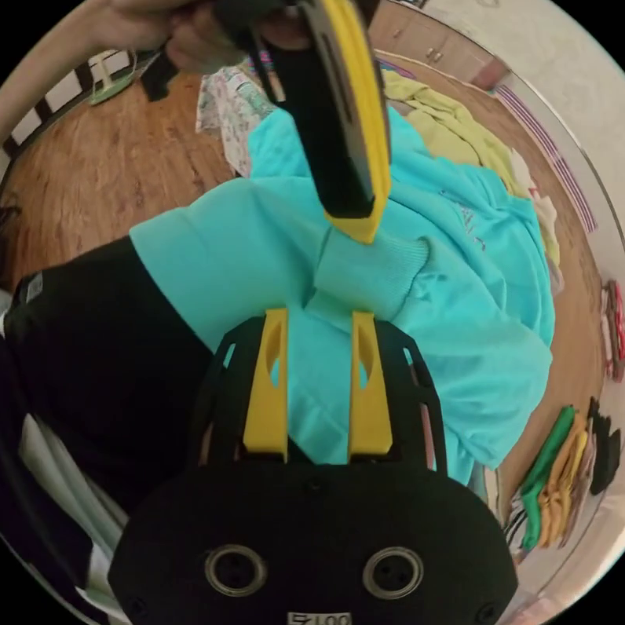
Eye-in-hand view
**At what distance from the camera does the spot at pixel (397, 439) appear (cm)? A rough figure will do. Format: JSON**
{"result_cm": 6}

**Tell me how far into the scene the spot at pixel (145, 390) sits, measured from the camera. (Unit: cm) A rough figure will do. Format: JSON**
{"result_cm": 12}

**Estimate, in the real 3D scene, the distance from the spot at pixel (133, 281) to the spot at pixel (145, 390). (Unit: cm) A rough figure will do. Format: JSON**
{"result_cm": 8}

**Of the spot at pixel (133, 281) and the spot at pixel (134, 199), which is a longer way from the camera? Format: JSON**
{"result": "spot at pixel (134, 199)"}

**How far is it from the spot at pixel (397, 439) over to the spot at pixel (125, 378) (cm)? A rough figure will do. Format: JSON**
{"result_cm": 16}

